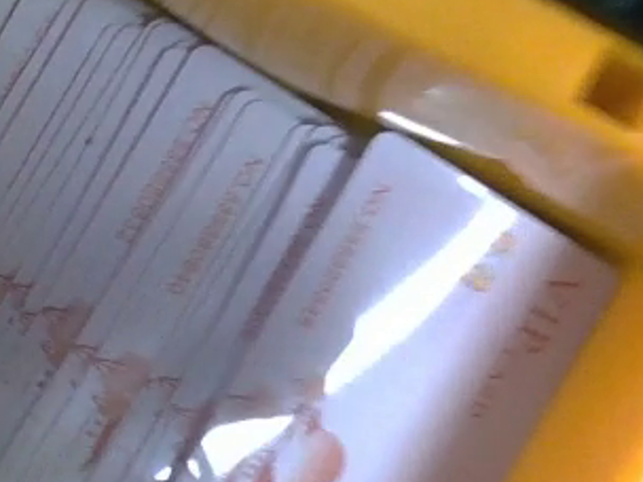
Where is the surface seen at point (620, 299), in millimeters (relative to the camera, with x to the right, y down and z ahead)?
(52, 10, 141)

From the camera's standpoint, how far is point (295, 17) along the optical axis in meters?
0.10

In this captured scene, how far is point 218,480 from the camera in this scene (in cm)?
14.1

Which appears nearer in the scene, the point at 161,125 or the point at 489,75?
the point at 489,75

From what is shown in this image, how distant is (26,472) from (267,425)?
0.04m

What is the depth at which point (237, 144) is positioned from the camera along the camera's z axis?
140mm

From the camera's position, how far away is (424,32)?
0.08 meters

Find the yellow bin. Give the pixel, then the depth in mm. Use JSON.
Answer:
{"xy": [620, 322], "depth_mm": 137}

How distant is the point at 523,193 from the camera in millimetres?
136

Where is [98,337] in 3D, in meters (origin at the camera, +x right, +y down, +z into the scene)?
(-0.037, 0.016, 0.142)

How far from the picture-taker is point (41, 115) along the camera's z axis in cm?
14.3

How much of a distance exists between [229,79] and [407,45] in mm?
62

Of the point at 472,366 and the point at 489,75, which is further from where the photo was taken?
the point at 472,366

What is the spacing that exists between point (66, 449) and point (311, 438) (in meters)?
0.04

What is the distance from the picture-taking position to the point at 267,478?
0.14 meters

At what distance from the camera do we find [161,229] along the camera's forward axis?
141mm

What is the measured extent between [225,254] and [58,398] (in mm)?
37
